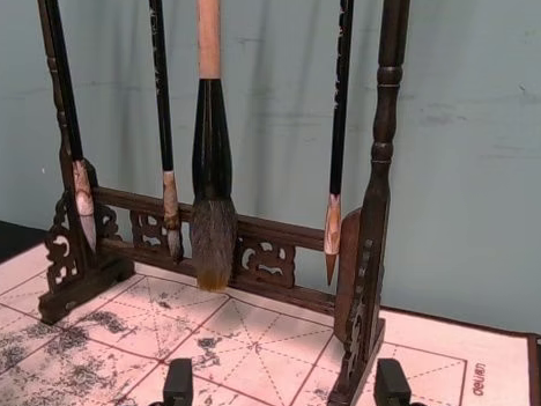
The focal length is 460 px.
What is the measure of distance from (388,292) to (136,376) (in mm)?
219

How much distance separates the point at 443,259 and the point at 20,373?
0.332m

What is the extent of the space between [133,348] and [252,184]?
0.571ft

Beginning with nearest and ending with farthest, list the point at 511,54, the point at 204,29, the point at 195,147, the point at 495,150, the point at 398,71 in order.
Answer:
1. the point at 398,71
2. the point at 204,29
3. the point at 195,147
4. the point at 511,54
5. the point at 495,150

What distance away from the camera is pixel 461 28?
0.318 meters

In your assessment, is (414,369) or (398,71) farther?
(414,369)

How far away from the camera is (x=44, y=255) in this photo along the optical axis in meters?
0.480

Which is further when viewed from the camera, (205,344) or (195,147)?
(205,344)

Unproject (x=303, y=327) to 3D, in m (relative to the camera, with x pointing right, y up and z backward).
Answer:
(0.026, -0.101, -0.363)

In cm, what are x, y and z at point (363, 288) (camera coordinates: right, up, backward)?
(5.5, -5.1, -26.7)

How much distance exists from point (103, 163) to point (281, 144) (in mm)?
206

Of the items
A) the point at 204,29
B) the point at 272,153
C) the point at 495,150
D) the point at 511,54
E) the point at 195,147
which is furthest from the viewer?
the point at 272,153

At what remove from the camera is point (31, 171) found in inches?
20.84

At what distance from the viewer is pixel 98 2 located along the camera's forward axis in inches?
16.80

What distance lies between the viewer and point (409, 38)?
13.08 inches

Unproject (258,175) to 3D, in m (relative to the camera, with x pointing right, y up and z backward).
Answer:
(-0.011, 0.024, -0.413)

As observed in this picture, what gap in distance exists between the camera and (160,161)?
0.457 m

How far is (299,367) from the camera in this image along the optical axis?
320 mm

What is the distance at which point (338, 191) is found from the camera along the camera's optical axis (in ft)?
0.856

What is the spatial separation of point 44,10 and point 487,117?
1.024 feet

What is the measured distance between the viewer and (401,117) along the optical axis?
35.1cm

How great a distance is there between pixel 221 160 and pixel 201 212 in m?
0.035

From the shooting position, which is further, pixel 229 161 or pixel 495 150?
pixel 495 150
